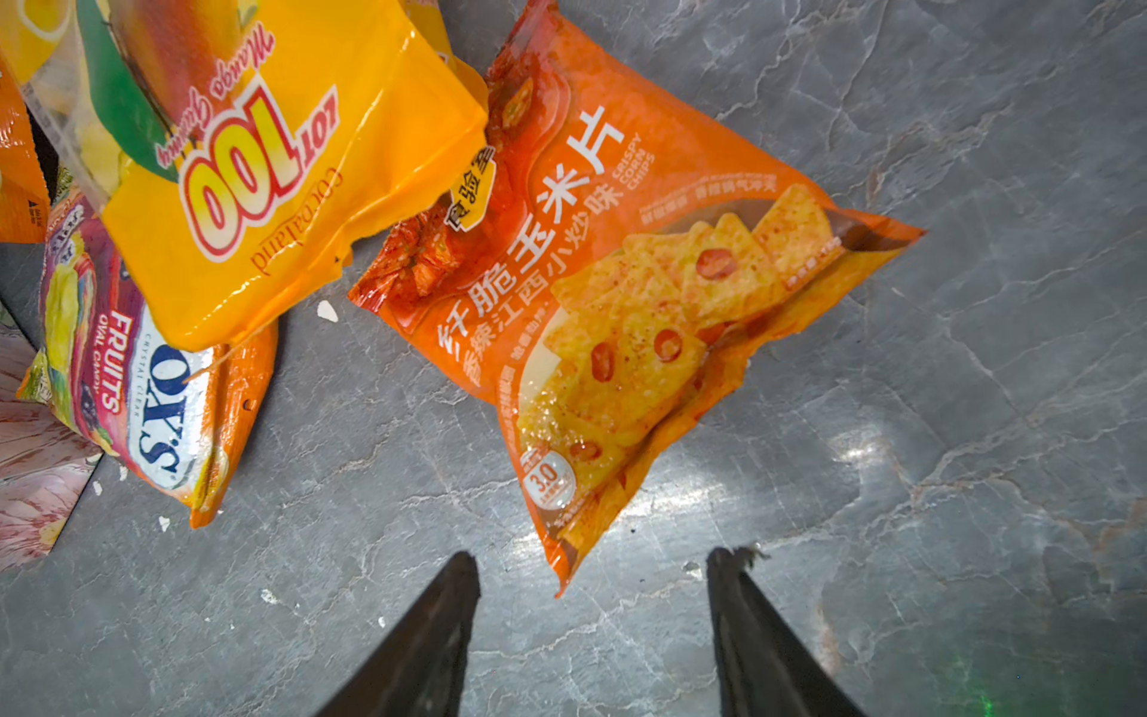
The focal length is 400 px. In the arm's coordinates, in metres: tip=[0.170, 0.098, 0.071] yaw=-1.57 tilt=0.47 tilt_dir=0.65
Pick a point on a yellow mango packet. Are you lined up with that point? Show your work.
Yellow mango packet: at (266, 173)
Going straight down, the gripper lands at: (607, 532)
Gap right in the picture ≈ -0.104 m
Gap up in the picture ≈ 0.097 m
Picture right, in the arm's axes = (cos(yaw), sin(yaw)) = (cos(-1.57), sin(-1.57)) = (0.001, -1.000)
Picture up, in the arm's axes = (-sin(yaw), cos(yaw)) = (1.000, 0.001)
Move = gap right · picture right + gap up · picture up = -0.104 · (0.001, -1.000) + 0.097 · (1.000, 0.001) = (0.097, 0.104) m
New position = tip + move = (0.170, 0.098) + (0.097, 0.104) = (0.267, 0.202) m
Length of the move = √(0.097² + 0.104²) = 0.142 m
Lined up (within 0.02 m)? 0.142 ≥ 0.02, so no
